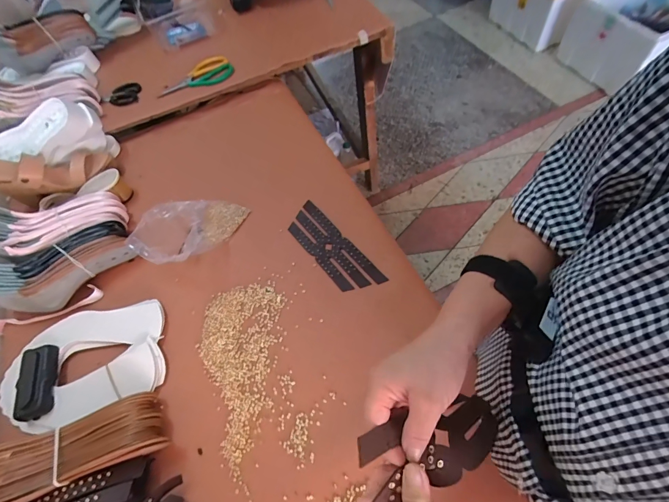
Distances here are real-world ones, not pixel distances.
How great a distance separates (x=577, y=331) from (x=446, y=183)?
1330 mm

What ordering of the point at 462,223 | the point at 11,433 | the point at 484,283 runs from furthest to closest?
the point at 462,223
the point at 11,433
the point at 484,283

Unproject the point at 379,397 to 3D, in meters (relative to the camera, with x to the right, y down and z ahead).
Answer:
(0.036, 0.118, 0.281)

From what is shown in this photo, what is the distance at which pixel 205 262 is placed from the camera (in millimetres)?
625

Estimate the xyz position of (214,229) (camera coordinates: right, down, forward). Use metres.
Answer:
(-0.225, -0.040, 0.656)

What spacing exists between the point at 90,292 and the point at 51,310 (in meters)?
0.065

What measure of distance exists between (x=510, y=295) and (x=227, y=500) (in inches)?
16.76

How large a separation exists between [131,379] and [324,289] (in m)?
0.318

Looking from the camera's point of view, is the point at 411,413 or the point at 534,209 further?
the point at 534,209

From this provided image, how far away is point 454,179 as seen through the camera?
149.3cm

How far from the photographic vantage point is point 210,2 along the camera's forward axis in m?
1.025

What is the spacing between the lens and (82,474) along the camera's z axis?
1.412ft

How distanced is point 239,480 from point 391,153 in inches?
57.31

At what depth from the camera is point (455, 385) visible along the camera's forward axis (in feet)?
0.897

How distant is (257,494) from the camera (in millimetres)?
443

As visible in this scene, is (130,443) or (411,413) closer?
(411,413)

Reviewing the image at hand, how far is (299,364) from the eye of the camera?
519mm

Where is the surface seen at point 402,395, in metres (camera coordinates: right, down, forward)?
(0.054, 0.115, 0.277)

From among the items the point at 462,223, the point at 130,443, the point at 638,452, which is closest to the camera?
the point at 638,452

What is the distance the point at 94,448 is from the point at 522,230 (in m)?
0.566

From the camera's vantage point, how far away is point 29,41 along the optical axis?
847 mm

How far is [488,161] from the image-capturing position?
4.894ft

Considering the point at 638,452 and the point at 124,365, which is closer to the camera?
the point at 638,452
